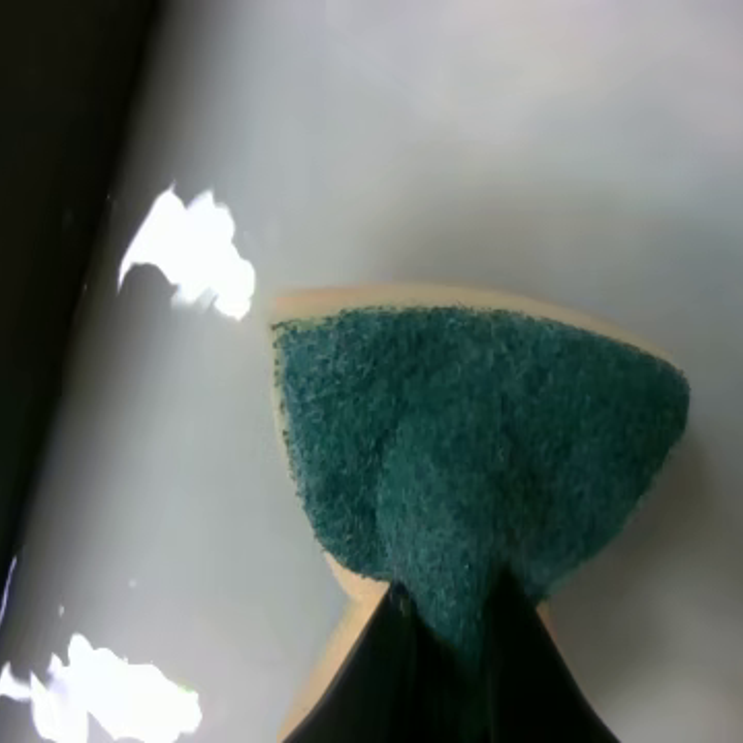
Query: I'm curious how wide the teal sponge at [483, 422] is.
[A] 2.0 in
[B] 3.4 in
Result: A
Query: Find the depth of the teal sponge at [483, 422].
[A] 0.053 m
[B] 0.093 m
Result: B
